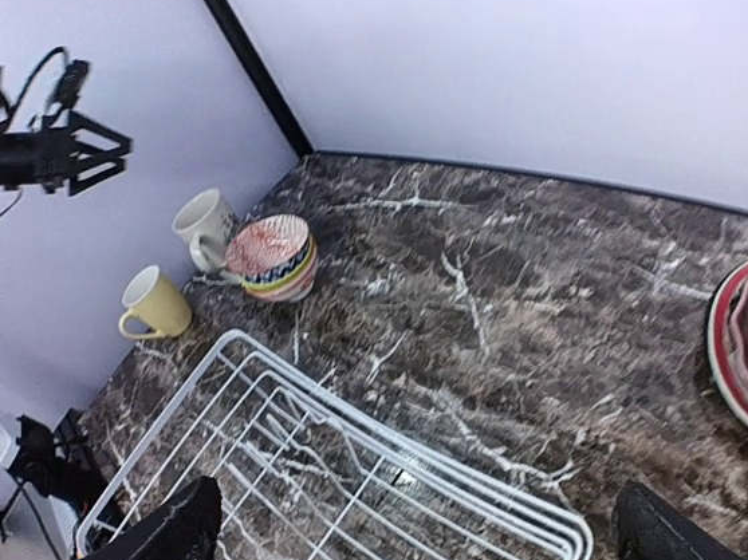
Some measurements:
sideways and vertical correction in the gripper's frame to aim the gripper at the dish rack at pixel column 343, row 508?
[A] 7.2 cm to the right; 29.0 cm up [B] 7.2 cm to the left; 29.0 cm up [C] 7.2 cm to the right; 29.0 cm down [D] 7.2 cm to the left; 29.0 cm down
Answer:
D
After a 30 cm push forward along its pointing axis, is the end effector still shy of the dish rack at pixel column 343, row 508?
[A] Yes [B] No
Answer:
B
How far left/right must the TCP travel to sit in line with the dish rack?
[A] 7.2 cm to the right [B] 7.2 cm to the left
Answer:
B
